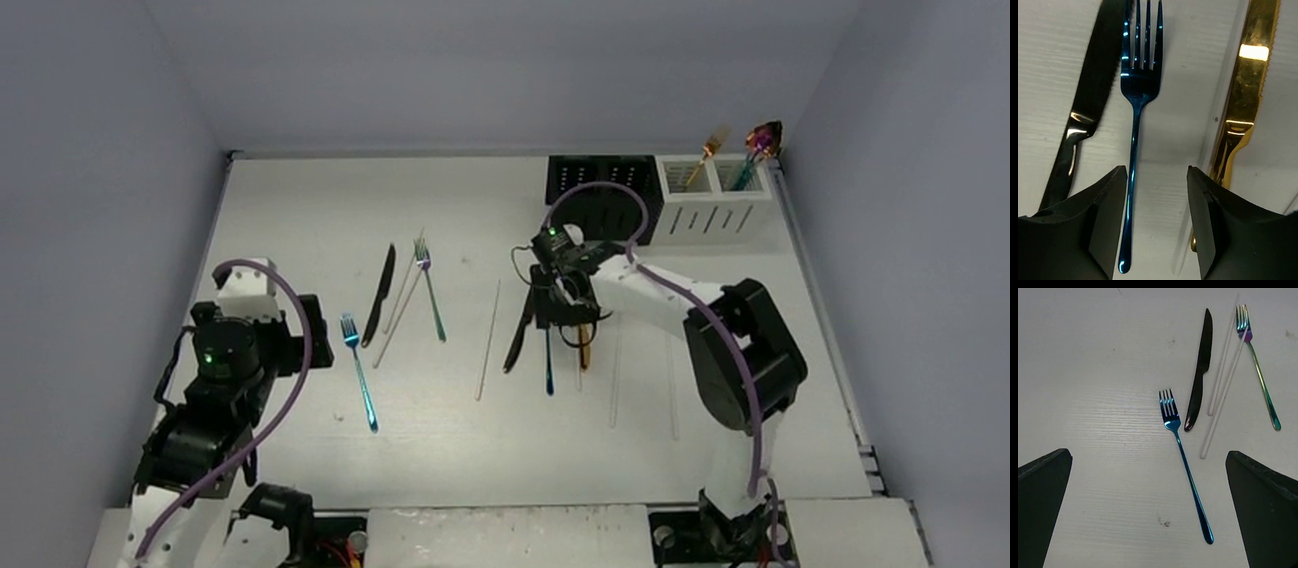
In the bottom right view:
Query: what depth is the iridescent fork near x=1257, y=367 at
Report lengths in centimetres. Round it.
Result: 41 cm.
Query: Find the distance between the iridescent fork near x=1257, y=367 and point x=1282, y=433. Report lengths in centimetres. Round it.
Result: 11 cm.
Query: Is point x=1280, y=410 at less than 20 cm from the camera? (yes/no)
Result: No.
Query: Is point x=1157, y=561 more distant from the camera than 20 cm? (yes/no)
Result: Yes.
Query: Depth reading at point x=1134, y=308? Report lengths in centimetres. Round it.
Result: 43 cm.
